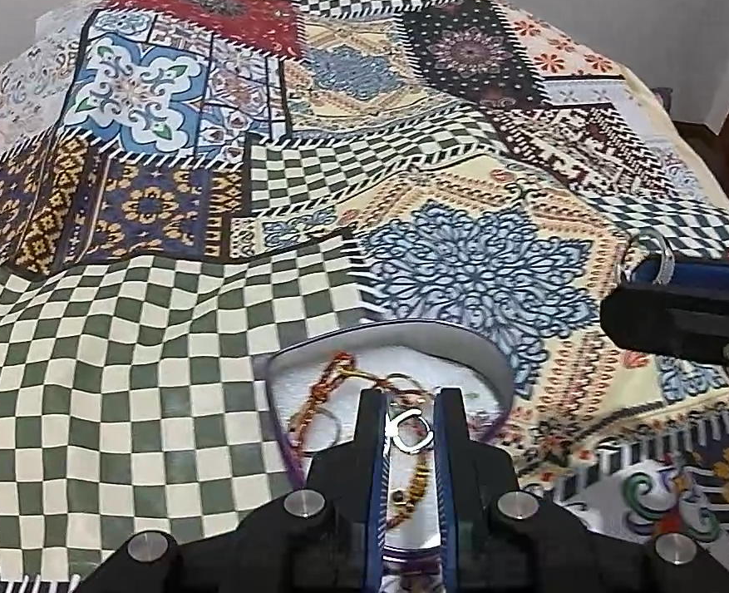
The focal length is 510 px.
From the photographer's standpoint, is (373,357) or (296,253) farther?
(296,253)

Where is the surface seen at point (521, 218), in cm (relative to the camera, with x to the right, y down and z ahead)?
(9.7, -4.9, 30.6)

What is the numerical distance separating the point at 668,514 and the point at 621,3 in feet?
5.69

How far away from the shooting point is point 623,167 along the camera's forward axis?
487mm

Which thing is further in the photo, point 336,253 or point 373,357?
point 336,253

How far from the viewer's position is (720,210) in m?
0.35

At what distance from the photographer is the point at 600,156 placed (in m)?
0.50

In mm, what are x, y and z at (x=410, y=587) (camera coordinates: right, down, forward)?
(15, 113, 175)

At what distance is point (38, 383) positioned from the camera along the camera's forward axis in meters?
0.20

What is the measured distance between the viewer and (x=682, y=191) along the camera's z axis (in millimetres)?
469

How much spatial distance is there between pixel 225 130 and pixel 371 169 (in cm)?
13.8

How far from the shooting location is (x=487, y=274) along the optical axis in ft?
0.90

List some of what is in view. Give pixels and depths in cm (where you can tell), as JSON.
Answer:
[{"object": "white tray", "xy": [480, 362], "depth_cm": 21.3}, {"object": "patchwork bedspread", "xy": [329, 140], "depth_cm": 44.8}, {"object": "small silver heart pendant", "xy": [408, 433], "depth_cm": 19.6}, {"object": "red-and-gold braided bracelet", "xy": [329, 386]}]

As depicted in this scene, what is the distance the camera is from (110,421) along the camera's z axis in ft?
0.68

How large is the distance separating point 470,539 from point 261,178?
363 mm

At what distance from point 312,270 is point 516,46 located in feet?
1.66

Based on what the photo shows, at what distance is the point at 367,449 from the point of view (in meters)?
0.10

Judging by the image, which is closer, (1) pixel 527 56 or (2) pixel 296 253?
(2) pixel 296 253
